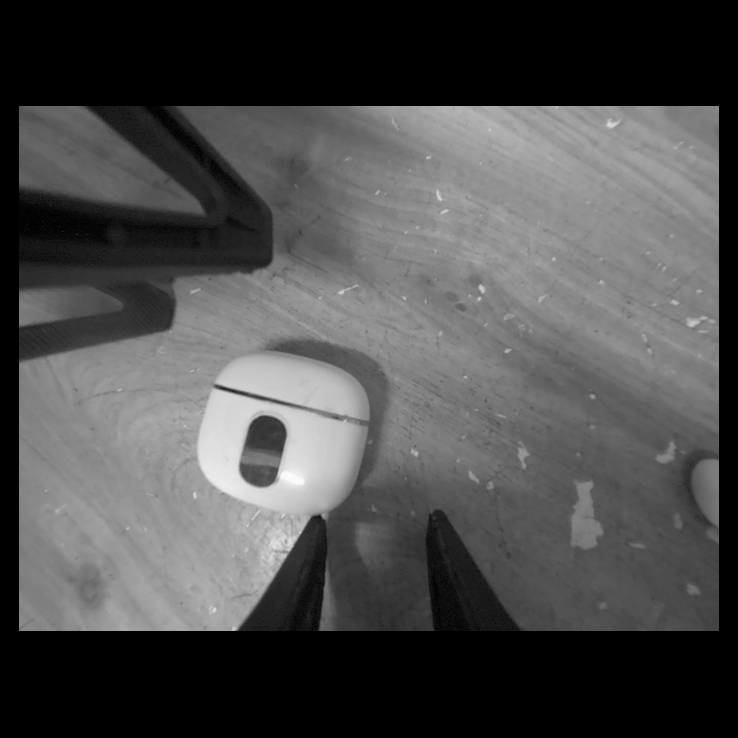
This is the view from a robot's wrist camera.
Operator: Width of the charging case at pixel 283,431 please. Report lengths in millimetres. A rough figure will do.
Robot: Around 52 millimetres.
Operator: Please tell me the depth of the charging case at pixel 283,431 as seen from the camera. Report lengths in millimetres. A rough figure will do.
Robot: Around 89 millimetres.
